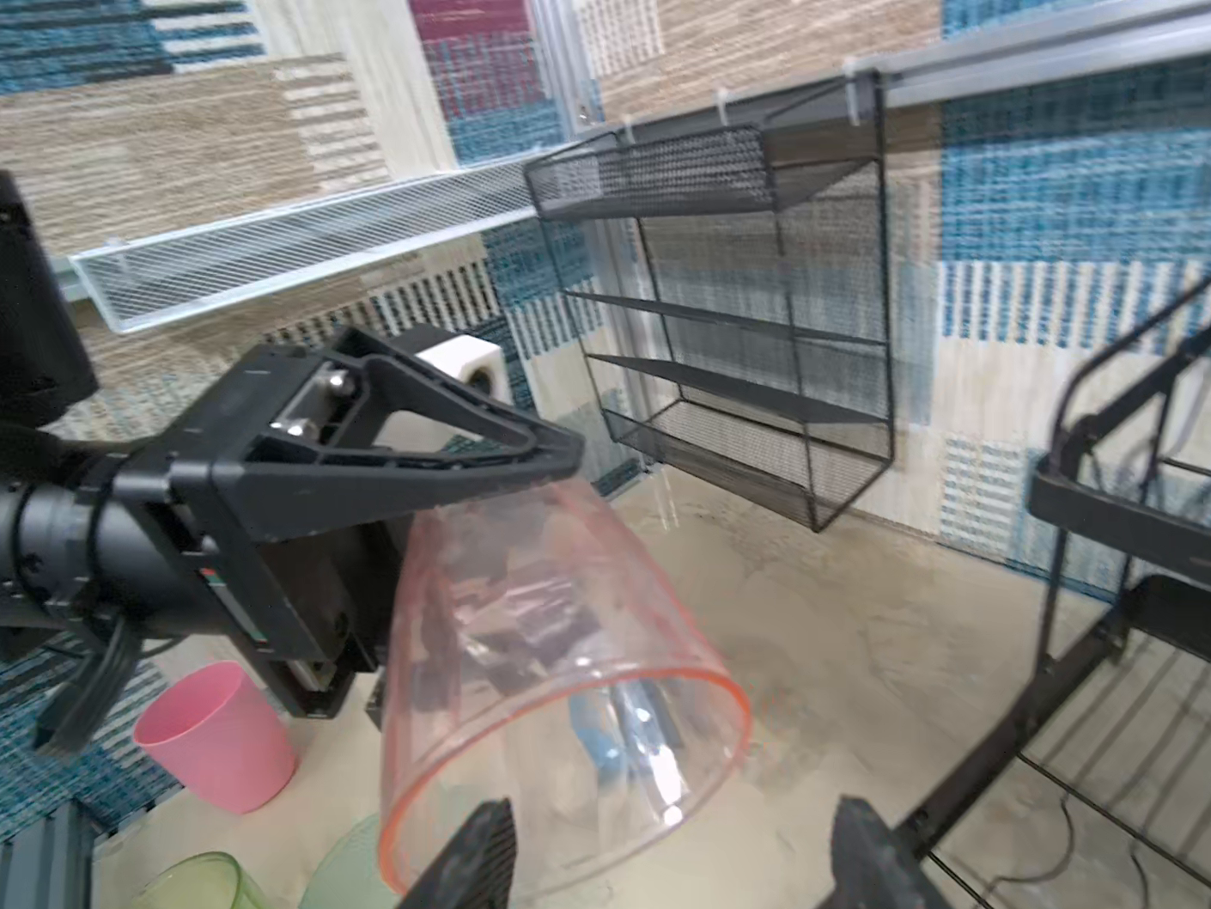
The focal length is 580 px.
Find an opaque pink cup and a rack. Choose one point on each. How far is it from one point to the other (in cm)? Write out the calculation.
Opaque pink cup: pixel (209, 728), depth ≈ 44.7 cm
Rack: pixel (718, 316), depth ≈ 58.2 cm
Offset in the image plane ≈ 52.8 cm
Depth offset = 58.2 - 44.7 = 13.5 cm
Straight-line distance = √(offset in the image plane² + depth offset²) = √(52.8² + 13.5²) = 54.5 cm
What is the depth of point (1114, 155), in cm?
37.7
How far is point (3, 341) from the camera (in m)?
0.151
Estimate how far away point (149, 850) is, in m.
0.489
